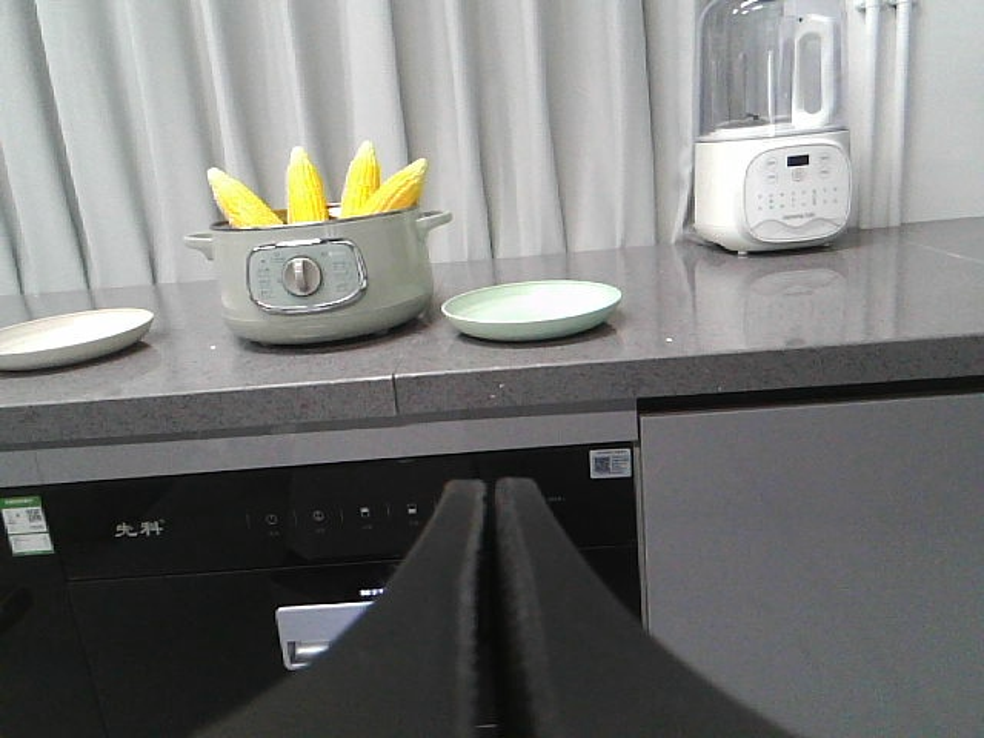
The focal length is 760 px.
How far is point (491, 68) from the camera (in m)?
1.247
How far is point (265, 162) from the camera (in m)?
1.308
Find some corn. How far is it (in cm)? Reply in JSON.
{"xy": [237, 200], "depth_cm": 88.0}
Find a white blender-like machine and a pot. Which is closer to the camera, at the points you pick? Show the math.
White blender-like machine: at (774, 142), depth ≈ 106.2 cm
Pot: at (329, 280), depth ≈ 77.8 cm
Comparison: 77.8 < 106.2
Closer to the camera: pot
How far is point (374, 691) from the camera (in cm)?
6.4
